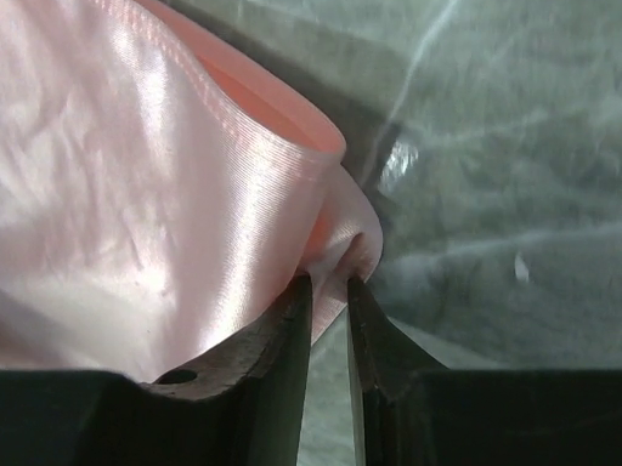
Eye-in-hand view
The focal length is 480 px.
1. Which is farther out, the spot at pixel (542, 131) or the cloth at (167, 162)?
cloth at (167, 162)
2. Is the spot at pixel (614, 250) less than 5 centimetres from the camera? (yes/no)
No
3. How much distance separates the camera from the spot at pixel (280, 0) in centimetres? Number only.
12.3
